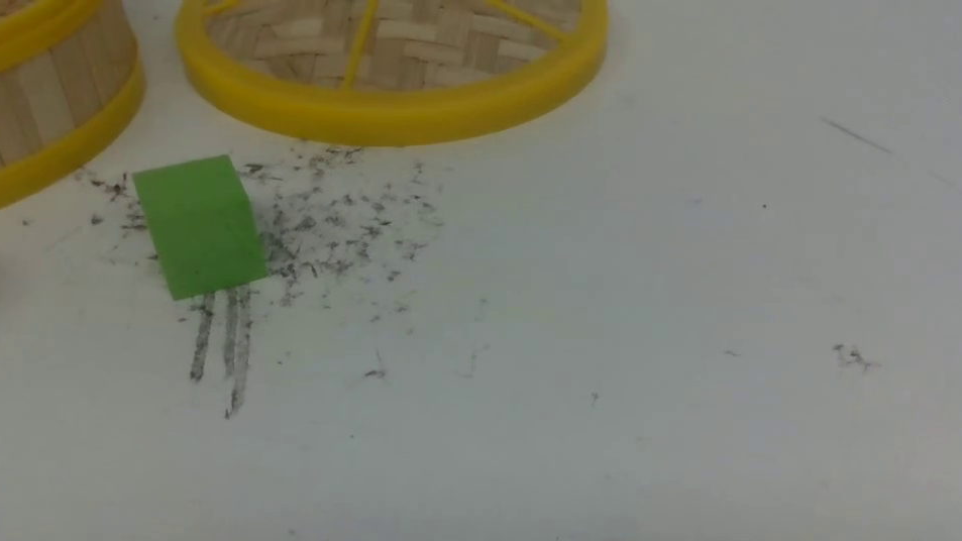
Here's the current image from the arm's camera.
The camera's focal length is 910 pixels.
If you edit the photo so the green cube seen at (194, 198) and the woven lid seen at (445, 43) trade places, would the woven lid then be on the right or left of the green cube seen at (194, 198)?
Left.
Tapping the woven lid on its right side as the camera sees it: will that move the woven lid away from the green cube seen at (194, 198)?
No.
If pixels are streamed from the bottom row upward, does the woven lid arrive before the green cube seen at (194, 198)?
No.
